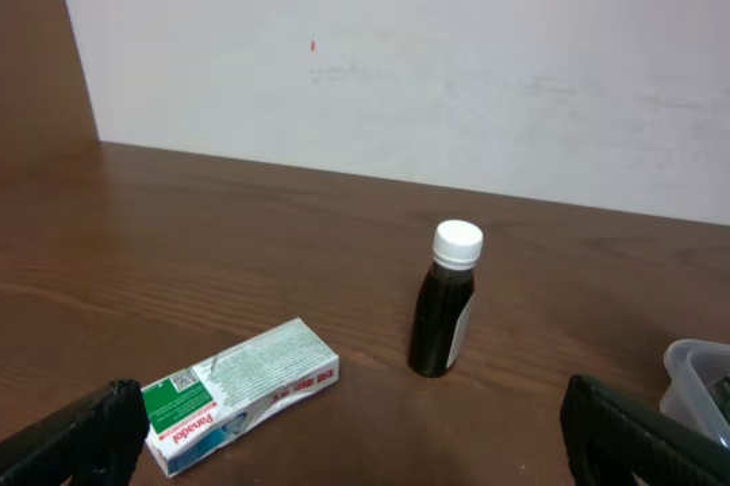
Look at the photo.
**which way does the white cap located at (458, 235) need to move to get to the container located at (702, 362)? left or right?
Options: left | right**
right

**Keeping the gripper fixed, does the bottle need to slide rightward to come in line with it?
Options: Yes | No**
No

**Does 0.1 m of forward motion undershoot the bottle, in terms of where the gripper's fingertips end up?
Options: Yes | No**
Yes

